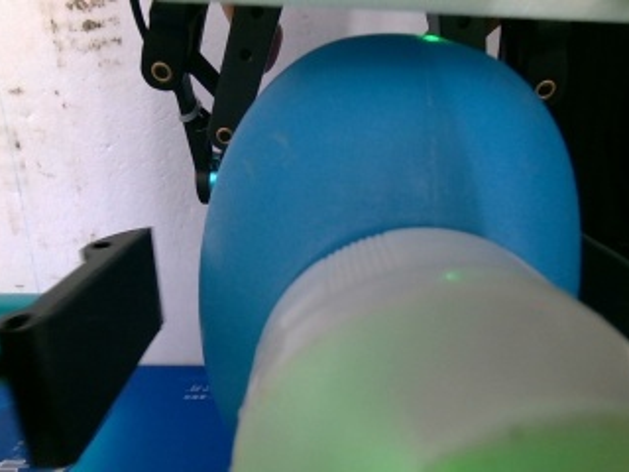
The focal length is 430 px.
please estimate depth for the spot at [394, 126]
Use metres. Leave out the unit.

0.067

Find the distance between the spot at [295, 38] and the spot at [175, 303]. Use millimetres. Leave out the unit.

188

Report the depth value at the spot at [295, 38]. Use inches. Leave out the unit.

9.9

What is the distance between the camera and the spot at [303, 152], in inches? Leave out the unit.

2.7

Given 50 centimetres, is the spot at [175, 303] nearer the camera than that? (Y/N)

Y.

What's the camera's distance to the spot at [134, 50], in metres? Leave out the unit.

0.249

